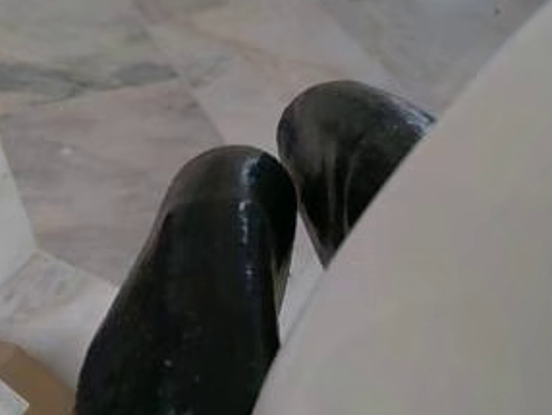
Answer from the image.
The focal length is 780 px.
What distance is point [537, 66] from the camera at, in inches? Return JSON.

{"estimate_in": 3.3}

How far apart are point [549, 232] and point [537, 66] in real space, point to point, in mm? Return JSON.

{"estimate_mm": 19}

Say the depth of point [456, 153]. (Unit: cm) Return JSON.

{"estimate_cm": 8.8}

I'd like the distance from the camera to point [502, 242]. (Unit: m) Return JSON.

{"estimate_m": 0.080}

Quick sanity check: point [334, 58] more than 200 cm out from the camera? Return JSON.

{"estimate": false}

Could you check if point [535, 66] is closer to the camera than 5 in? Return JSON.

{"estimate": true}

